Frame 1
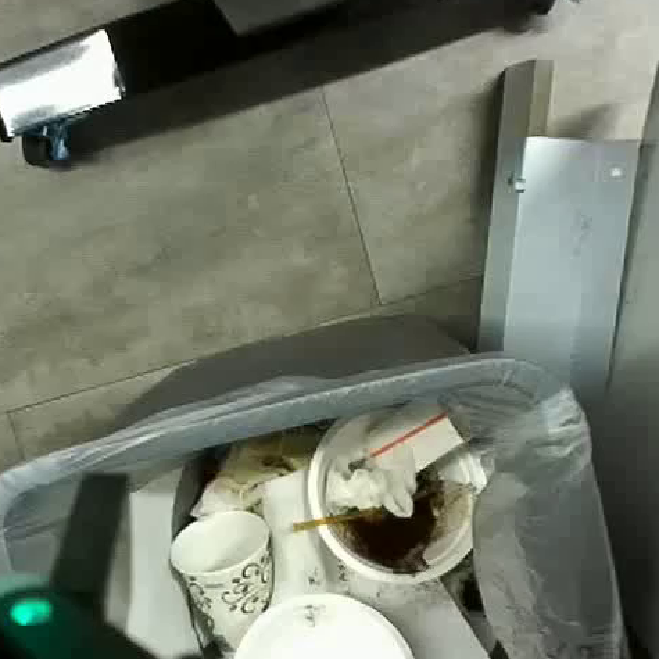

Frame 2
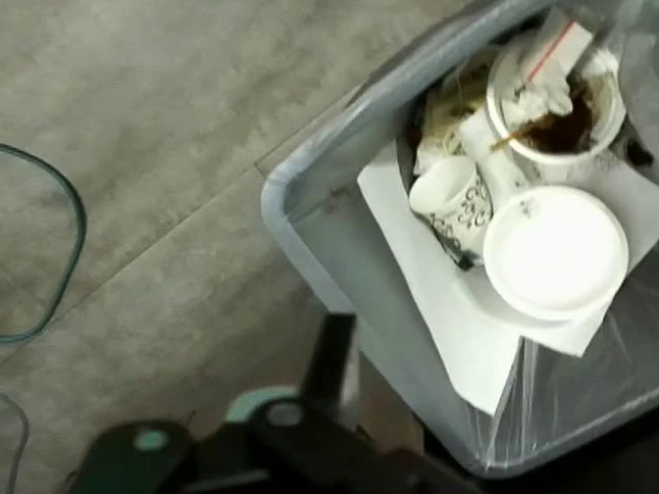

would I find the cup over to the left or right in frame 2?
right
